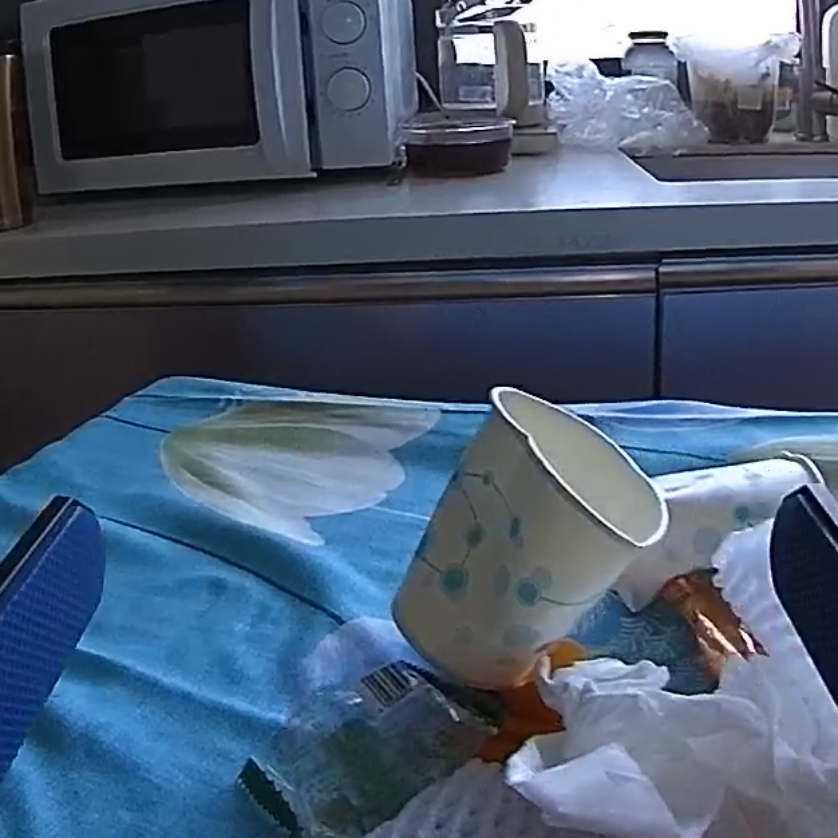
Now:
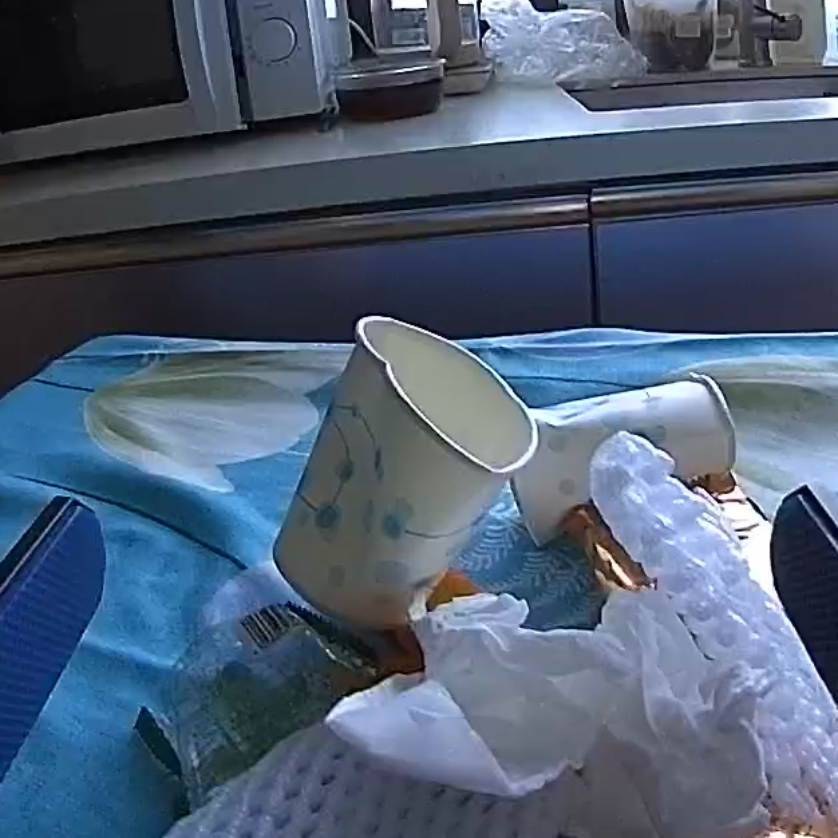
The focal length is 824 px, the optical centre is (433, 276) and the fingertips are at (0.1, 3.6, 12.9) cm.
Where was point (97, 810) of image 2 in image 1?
out of view
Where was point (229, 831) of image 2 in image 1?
out of view
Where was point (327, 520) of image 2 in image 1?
[453, 583]
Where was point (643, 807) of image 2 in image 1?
out of view
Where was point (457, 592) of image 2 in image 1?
[573, 656]
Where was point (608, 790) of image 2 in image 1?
out of view
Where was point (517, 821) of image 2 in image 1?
out of view
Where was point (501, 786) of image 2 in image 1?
out of view
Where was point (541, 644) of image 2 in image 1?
[690, 708]
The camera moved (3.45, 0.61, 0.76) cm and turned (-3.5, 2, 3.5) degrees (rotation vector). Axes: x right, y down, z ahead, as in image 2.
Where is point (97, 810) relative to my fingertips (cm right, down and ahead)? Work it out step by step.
In image 1: out of view, so can't triangulate
Depth by eye ≈ 18.8 cm
Right of the camera ≈ -9.8 cm
Down from the camera ≈ 15.5 cm
From the fingertips = (right, down, depth) − fingertips = (-9.8, 15.5, 18.8) − (0.1, 3.6, 12.9) = (-9.9, 11.9, 5.9) cm
Would the fingertips close on that exact spot? no
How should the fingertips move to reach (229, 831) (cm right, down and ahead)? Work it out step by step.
In image 1: out of view, so can't triangulate
Depth by eye ≈ 14.8 cm
Right of the camera ≈ -4.5 cm
Down from the camera ≈ 12.3 cm
From the fingertips = (right, down, depth) − fingertips = (-4.5, 12.3, 14.8) − (0.1, 3.6, 12.9) = (-4.6, 8.7, 1.9) cm
Would the fingertips close on that exact spot? no
